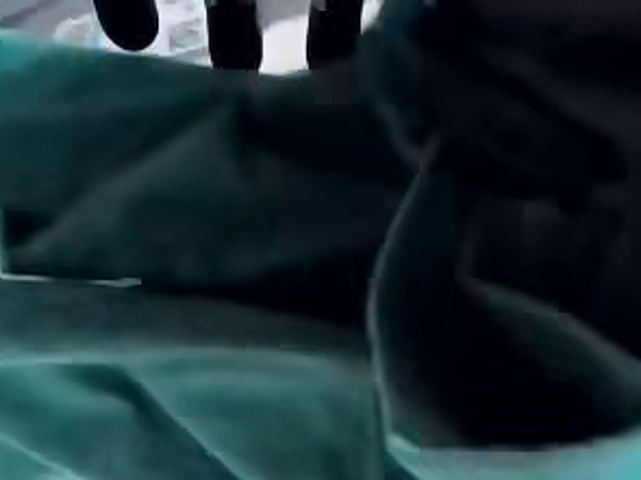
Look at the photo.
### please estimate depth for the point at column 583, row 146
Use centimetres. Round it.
It's 7 cm away.

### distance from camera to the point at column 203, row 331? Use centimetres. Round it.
Depth: 12 cm.

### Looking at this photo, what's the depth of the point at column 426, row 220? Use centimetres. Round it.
Around 9 cm.

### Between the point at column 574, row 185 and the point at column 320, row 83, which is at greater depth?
The farther one is the point at column 320, row 83.

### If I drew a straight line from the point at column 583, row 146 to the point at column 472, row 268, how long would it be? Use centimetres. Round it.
That's roughly 2 cm.

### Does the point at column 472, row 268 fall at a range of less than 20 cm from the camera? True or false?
True.

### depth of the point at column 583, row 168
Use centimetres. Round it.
Maybe 8 cm.

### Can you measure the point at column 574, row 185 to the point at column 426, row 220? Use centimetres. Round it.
My estimate is 2 cm.

